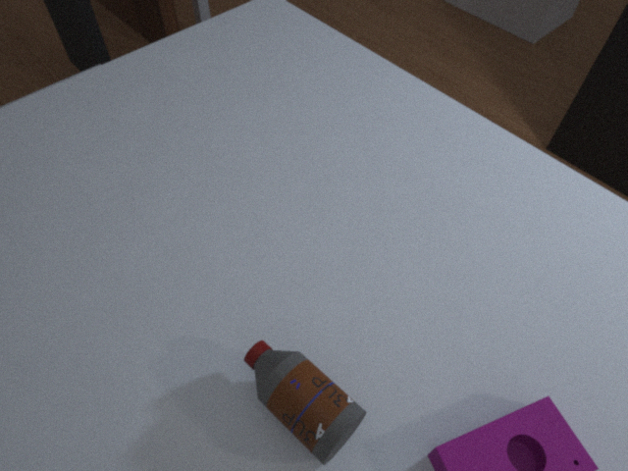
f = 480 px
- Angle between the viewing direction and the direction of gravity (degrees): 36 deg
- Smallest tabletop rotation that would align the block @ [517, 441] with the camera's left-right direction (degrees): 22 deg
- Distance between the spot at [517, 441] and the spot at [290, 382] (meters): 0.241 meters
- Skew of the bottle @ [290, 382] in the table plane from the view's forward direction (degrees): 49 deg
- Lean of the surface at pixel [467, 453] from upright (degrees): 90 deg
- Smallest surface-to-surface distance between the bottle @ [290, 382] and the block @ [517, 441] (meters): 0.072 meters
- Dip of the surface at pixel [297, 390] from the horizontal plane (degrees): 10 deg
